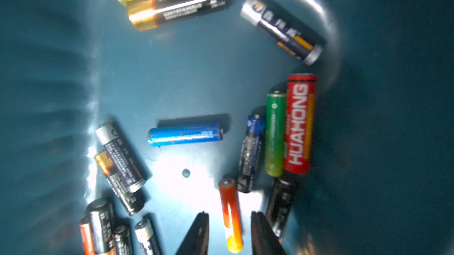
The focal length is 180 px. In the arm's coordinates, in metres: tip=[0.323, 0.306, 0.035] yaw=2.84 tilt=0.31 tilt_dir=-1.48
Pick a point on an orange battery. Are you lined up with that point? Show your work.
Orange battery: pixel (227, 199)
Spot straight below the gripper: (231, 211)
Offset right in the image ≈ -0.003 m
Offset up in the image ≈ 0.007 m
Image right, in the arm's axes = (cos(yaw), sin(yaw)) = (cos(2.84), sin(2.84)) = (-0.955, 0.297)
Image up, in the arm's axes = (-sin(yaw), cos(yaw)) = (-0.297, -0.955)
Move = offset right × image right + offset up × image up = -0.003 × (-0.955, 0.297) + 0.007 × (-0.297, -0.955) = (0.001, -0.008) m
Target = tip + move = (0.323, 0.306) + (0.001, -0.008) = (0.324, 0.298) m
Length of the move = √(0.001² + (-0.008)²) = 0.008 m
Lined up (within 0.02 m)? 0.008 < 0.02, so yes
